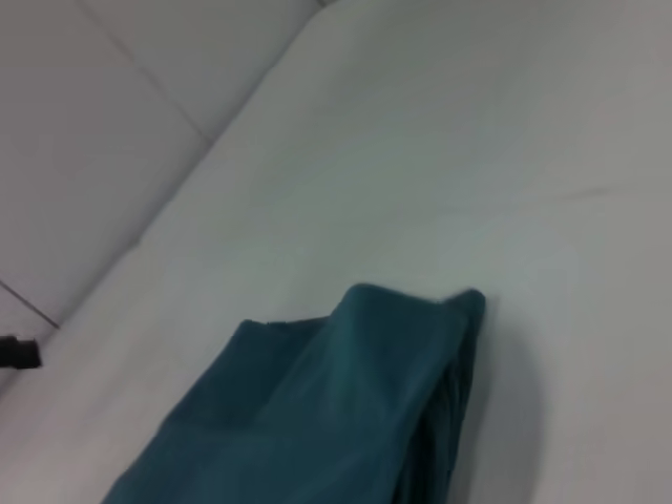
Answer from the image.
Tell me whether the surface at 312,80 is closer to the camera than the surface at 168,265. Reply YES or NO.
NO
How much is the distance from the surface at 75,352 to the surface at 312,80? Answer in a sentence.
The surface at 75,352 and the surface at 312,80 are 52.0 centimeters apart.
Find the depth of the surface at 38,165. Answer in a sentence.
The surface at 38,165 appears at a camera distance of 88.6 centimeters.
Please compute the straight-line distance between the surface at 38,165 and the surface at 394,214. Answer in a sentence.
As the crow flies, the surface at 38,165 to the surface at 394,214 is 56.3 centimeters.
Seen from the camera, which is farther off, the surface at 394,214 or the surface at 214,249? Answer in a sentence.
Of the surface at 394,214 and the surface at 214,249, the more distant from the viewpoint is the surface at 214,249.
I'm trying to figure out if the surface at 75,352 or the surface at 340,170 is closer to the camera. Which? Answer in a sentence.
Checking the surface at 75,352 against the surface at 340,170, the one with less depth is the surface at 340,170.
